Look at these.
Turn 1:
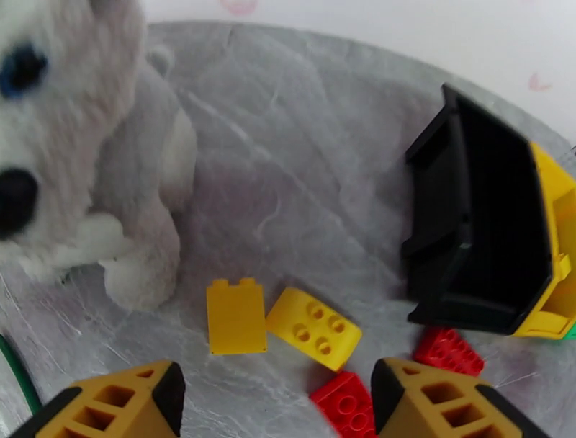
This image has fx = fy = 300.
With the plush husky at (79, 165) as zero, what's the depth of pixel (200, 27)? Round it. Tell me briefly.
Approximately 0.23 m.
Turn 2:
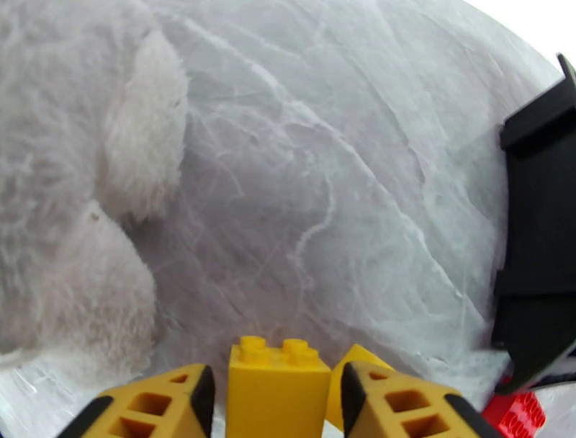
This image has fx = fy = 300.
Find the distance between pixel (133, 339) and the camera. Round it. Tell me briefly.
Looks like 0.08 m.
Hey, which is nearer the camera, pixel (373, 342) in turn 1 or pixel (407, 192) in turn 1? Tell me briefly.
Closer: pixel (373, 342) in turn 1
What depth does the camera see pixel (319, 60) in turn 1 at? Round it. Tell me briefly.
Roughly 0.29 m from the viewpoint.
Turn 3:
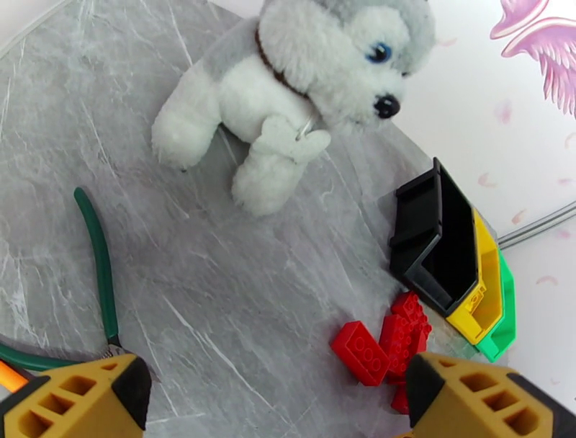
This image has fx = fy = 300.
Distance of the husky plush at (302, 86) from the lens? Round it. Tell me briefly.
Roughly 0.16 m.
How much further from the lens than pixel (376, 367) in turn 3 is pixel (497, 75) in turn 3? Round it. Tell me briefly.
by 0.11 m
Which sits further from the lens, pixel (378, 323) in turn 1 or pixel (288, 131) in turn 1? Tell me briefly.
Pixel (288, 131) in turn 1 is further away.
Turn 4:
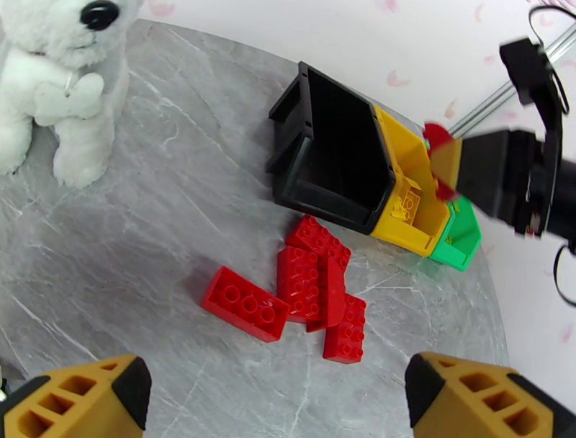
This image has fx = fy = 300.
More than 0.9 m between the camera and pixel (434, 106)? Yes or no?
No
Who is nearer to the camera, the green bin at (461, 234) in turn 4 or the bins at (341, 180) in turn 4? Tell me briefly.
The bins is nearer.
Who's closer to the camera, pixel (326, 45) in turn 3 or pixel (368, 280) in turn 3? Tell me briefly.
Pixel (326, 45) in turn 3 is the nearer one.
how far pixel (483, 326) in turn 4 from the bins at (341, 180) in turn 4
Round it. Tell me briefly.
The distance is about 0.41 m.
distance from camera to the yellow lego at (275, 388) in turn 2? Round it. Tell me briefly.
Depth: 0.07 m.
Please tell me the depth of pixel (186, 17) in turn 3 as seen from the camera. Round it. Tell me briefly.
That's 0.32 m.
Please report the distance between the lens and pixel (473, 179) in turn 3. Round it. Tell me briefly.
Somewhere near 0.59 m.
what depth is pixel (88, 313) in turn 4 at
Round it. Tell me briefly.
0.17 m, roughly.
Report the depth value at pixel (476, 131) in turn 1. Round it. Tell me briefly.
Approximately 0.22 m.
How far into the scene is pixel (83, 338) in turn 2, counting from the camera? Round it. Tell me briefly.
Close to 0.06 m.
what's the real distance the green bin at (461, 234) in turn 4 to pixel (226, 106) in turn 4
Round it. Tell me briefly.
Roughly 0.42 m.
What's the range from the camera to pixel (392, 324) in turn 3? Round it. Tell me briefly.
That's 0.30 m.
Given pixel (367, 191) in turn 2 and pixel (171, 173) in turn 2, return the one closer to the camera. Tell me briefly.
Pixel (171, 173) in turn 2 is nearer the lens.
